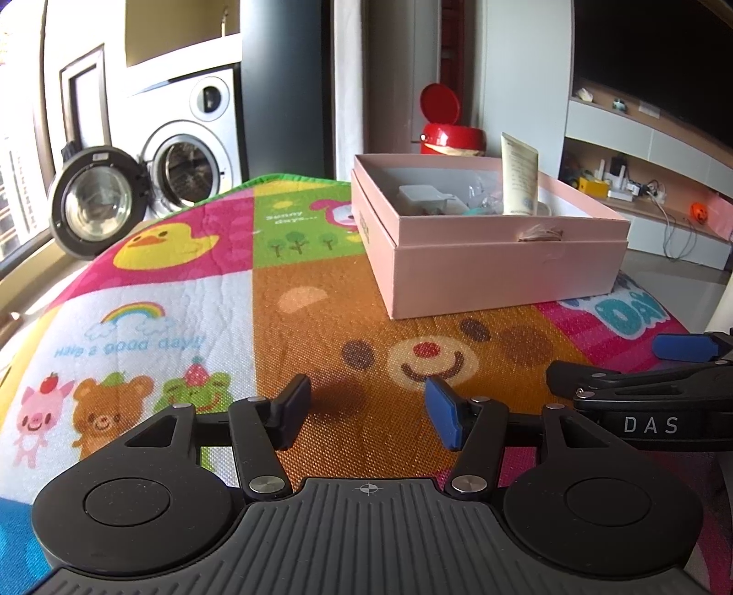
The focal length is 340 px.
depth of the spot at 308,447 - 14.2 cm
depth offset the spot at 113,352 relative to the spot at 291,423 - 7.0 cm
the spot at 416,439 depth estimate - 14.6 cm
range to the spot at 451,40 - 133.5 cm
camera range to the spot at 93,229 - 114.0 cm
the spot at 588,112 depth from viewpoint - 124.5 cm
